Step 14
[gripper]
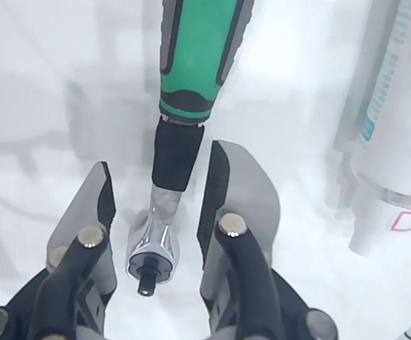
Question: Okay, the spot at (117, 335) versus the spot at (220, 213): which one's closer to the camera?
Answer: The spot at (220, 213)

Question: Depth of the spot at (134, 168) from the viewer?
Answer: Approximately 15.3 centimeters

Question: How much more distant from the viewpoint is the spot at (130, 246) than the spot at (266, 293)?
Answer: Approximately 10.9 centimeters

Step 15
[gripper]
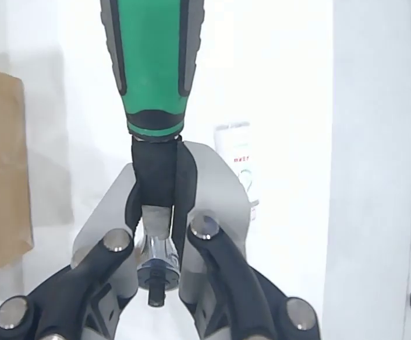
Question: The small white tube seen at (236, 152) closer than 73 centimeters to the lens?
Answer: Yep

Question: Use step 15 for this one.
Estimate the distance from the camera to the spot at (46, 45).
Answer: Approximately 33.4 centimeters

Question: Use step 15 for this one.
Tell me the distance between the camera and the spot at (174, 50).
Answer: Approximately 7.4 centimeters

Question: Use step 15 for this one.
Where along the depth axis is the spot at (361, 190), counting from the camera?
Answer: Approximately 93.4 centimeters

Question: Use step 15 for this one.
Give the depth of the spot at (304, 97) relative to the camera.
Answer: Approximately 34.1 centimeters

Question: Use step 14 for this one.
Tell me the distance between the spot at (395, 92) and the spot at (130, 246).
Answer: Approximately 15.7 centimeters

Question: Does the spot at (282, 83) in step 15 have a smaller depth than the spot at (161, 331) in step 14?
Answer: Nope

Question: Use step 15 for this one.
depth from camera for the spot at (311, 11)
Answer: Approximately 32.6 centimeters

